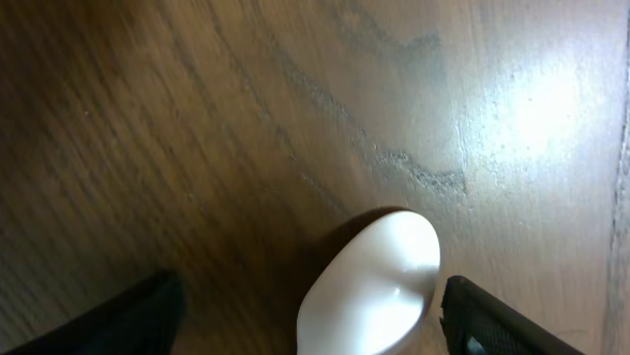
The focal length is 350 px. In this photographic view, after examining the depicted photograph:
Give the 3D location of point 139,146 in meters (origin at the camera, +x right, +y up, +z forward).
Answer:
(-0.043, 0.008, 0.085)

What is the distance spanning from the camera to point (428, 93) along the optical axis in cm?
8.6

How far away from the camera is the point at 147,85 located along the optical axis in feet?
0.266

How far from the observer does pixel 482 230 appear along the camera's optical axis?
0.098 meters

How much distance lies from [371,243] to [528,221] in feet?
0.152

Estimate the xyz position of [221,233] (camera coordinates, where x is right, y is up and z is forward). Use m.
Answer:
(-0.025, -0.015, 0.093)

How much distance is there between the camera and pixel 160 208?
0.090 m

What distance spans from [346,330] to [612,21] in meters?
0.103

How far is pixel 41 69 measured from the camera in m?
0.079

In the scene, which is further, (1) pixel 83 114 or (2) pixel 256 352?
(2) pixel 256 352

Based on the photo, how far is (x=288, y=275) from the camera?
0.098 m

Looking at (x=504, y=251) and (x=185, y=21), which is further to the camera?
(x=504, y=251)

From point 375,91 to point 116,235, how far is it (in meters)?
0.077

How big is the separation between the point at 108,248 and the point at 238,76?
0.189 feet

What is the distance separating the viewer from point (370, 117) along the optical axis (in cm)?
8.7

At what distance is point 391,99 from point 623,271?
9.0 centimetres

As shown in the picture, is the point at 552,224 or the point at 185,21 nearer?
the point at 185,21

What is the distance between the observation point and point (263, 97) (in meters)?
0.084

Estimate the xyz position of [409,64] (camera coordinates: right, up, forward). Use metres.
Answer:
(0.023, 0.027, 0.084)

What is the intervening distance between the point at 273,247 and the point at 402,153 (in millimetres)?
43

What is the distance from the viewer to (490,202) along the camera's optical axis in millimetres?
96
